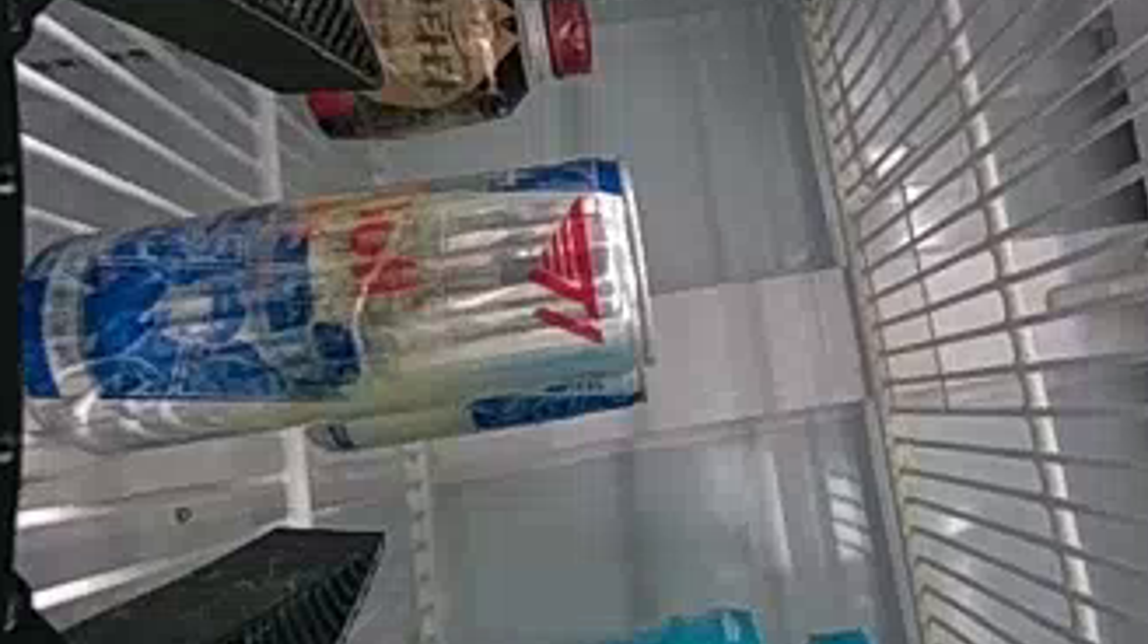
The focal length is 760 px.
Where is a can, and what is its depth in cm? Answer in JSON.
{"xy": [407, 299], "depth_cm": 15.8}
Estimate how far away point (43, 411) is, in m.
0.16
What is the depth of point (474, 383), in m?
0.17
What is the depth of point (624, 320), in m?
0.17
